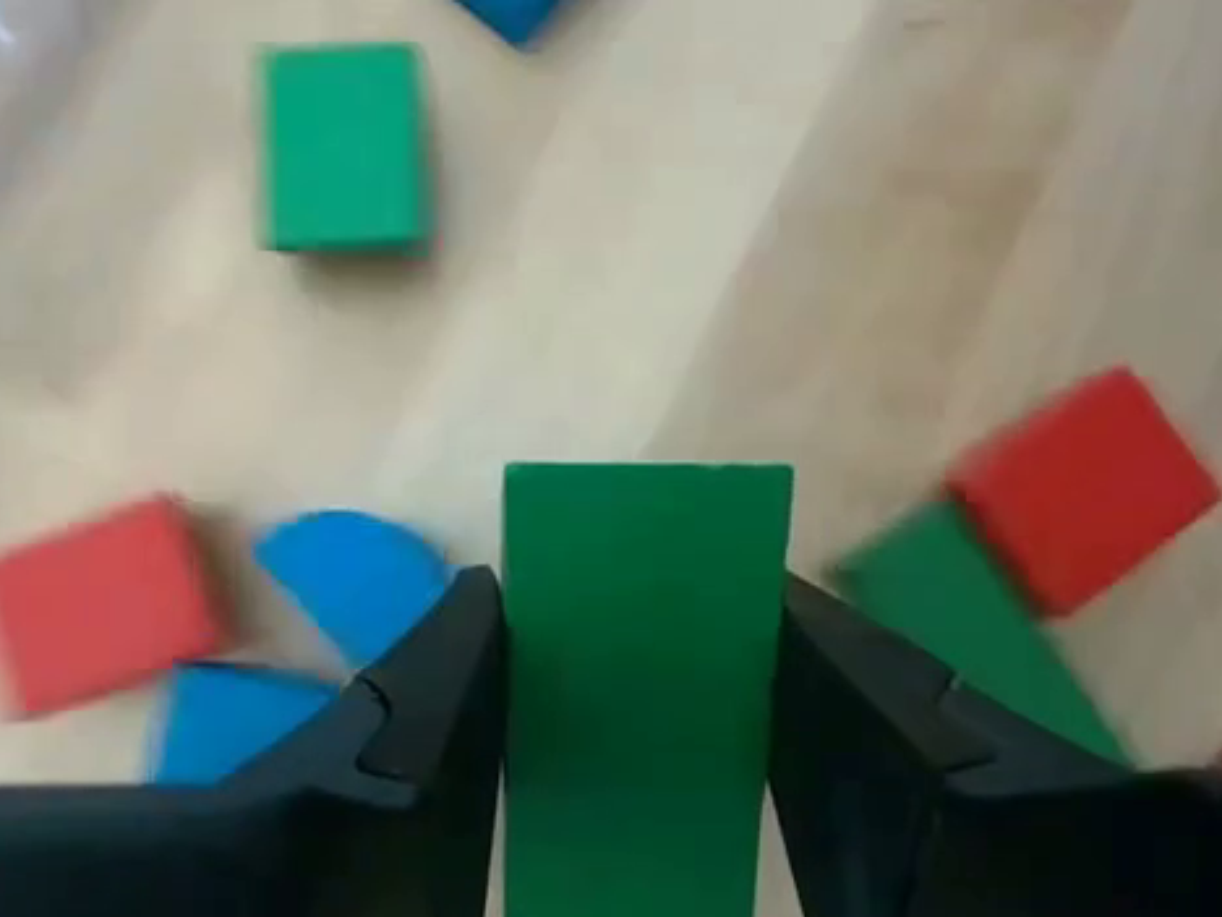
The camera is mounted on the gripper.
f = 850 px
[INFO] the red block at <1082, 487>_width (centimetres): 3.8
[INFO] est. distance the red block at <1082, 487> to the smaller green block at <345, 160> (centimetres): 14.3
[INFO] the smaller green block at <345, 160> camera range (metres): 0.154
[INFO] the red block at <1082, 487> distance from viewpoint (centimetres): 14.6
